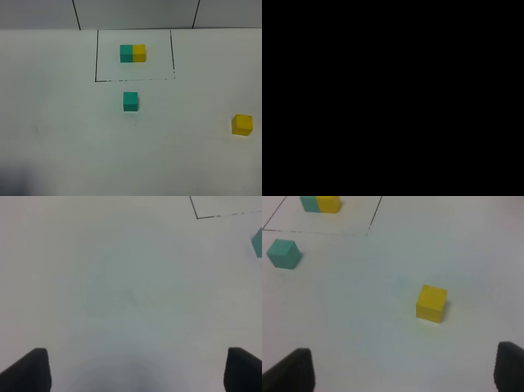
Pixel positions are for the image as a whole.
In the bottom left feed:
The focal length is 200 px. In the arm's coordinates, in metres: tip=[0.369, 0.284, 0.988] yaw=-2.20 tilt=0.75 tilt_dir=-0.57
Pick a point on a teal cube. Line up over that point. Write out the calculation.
Teal cube: at (258, 242)
Going straight down, the gripper lands at: (137, 363)
Offset right in the image ≈ 0.256 m
Offset up in the image ≈ 0.242 m
Image right, in the arm's axes = (cos(yaw), sin(yaw)) = (cos(-2.20), sin(-2.20)) = (-0.589, -0.808)
Image up, in the arm's axes = (-sin(yaw), cos(yaw)) = (0.808, -0.589)
Move = offset right × image right + offset up × image up = 0.256 × (-0.589, -0.808) + 0.242 × (0.808, -0.589) = (0.045, -0.349) m
New position = tip + move = (0.369, 0.284) + (0.045, -0.349) = (0.414, -0.065) m
Distance to move = √(0.045² + (-0.349)²) = 0.352 m
Lined up before moving (within 0.02 m)? 0.352 ≥ 0.02, so no
